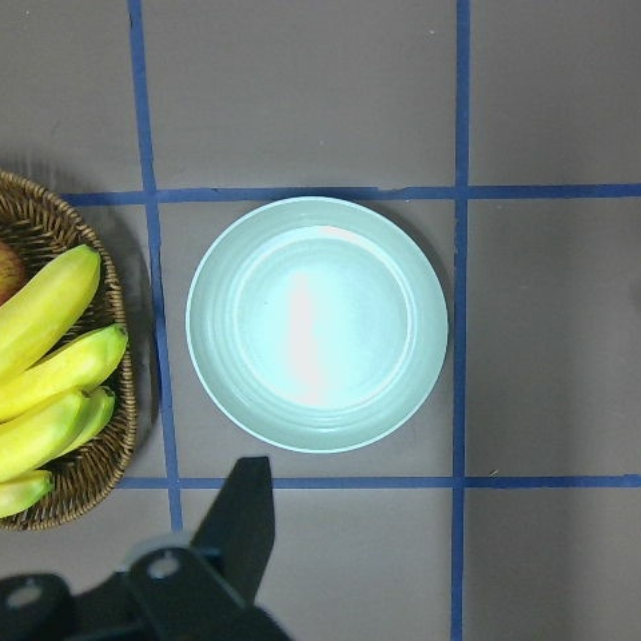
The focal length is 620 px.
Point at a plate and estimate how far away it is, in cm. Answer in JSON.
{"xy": [318, 313], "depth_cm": 49.1}
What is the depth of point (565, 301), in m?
0.493
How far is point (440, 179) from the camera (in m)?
0.476
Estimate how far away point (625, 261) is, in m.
0.486
